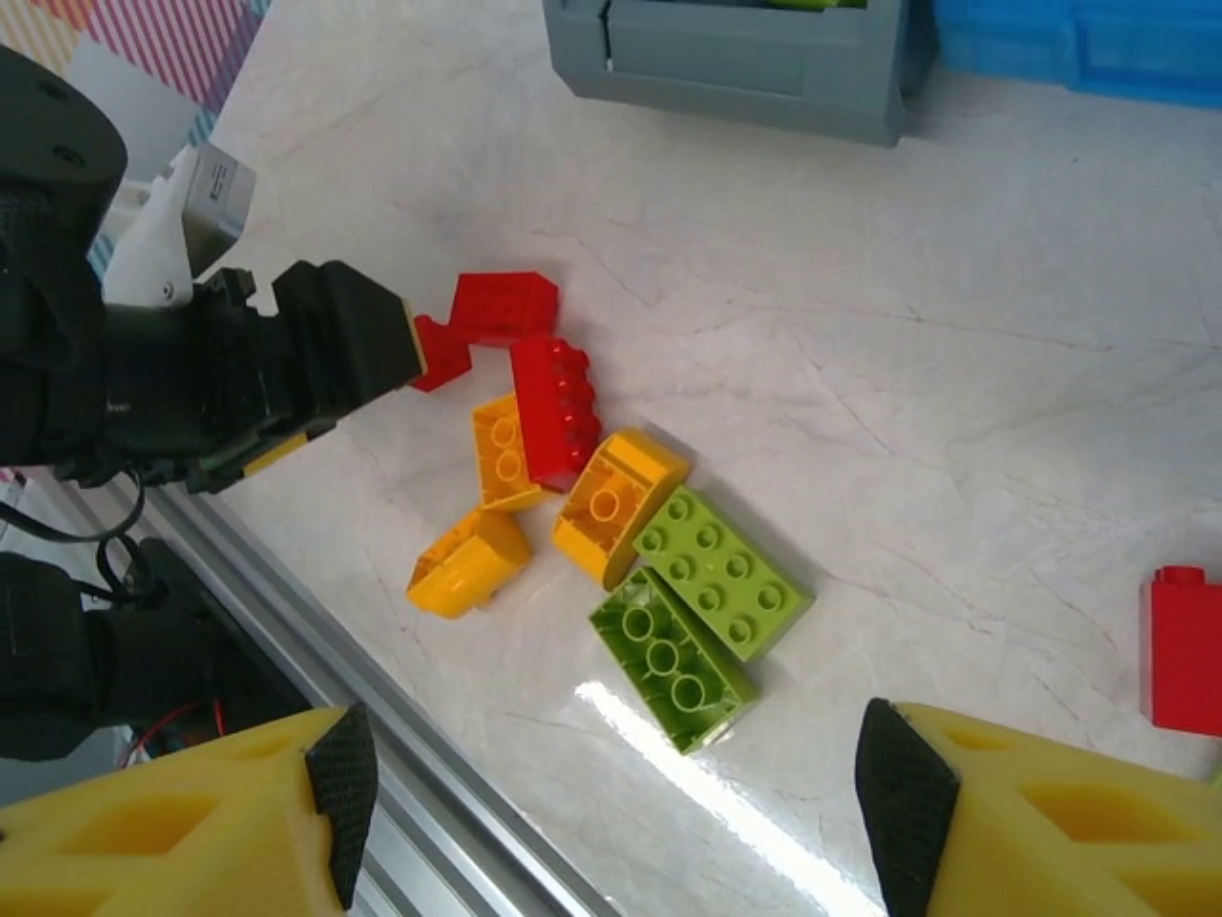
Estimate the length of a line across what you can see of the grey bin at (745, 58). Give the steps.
Physical size: about 15.3 cm
Edge pixels: (556, 73), (928, 73)
Size in the image = 928 - 556 = 372 px
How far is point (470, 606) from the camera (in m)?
0.34
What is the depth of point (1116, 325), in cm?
24.2
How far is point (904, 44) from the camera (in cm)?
23.6
